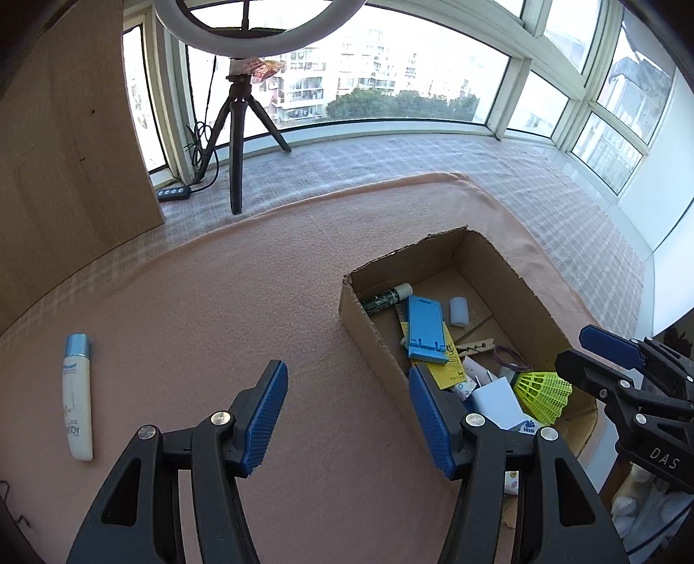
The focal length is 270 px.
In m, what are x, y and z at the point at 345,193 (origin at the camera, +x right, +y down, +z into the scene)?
(-0.005, -0.149, 0.369)

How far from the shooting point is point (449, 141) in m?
0.569

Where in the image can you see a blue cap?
(77, 345)

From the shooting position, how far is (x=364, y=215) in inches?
13.75

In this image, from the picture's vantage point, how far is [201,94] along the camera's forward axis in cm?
29.0

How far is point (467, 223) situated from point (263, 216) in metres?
0.299

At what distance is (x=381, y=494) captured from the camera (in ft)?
0.578

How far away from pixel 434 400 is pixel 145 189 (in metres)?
0.399

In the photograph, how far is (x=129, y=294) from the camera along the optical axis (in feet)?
0.804

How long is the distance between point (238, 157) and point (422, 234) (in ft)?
0.883

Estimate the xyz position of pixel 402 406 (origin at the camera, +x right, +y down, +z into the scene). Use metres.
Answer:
(0.044, 0.091, 0.203)

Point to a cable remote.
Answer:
(175, 193)

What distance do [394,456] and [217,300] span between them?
0.752 feet

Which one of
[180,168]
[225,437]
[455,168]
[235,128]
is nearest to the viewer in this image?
[225,437]

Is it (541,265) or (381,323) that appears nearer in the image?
(381,323)

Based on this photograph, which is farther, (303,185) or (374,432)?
(303,185)

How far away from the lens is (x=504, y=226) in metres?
0.385

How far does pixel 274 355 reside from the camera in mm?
234

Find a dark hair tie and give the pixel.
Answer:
(508, 356)

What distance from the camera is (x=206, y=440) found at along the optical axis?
0.198ft
